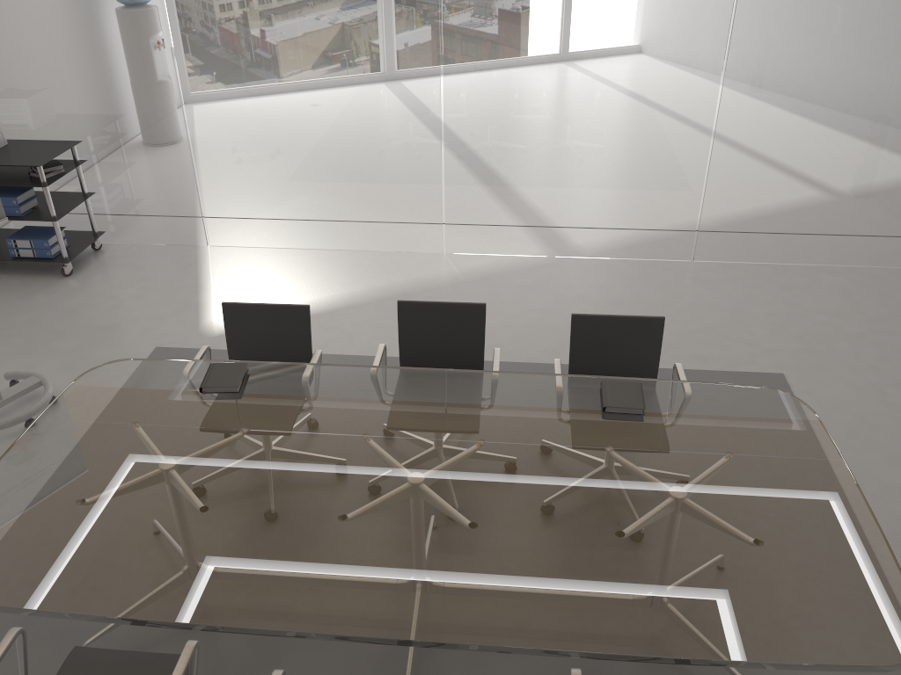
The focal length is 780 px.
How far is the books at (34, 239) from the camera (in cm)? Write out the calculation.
Endpoints: (5, 238), (57, 241)
True size ~ 38.3 cm
Size in pixels = sqrt((57 - 5)**2 + (241 - 238)**2) = 52 px
Depth = focal length * true size / size in pixels = 780 * 38.3 / 52 = 574.5 cm
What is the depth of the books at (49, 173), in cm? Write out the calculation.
Endpoints: (29, 176), (64, 171)
True size ~ 25.1 cm
Size in pixels = sqrt((64 - 29)**2 + (176 - 171)**2) = 35 px
Depth = focal length * true size / size in pixels = 780 * 25.1 / 35 = 559.4 cm
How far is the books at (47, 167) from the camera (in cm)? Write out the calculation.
Endpoints: (32, 175), (63, 163)
True size ~ 23.3 cm
Size in pixels = sqrt((63 - 32)**2 + (175 - 163)**2) = 33 px
Depth = focal length * true size / size in pixels = 780 * 23.3 / 33 = 550.7 cm
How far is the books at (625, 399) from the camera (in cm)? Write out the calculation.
Endpoints: (600, 397), (644, 397)
True size ~ 17.2 cm
Size in pixels = 644 - 600 = 44 px
Depth = focal length * true size / size in pixels = 780 * 17.2 / 44 = 304.9 cm
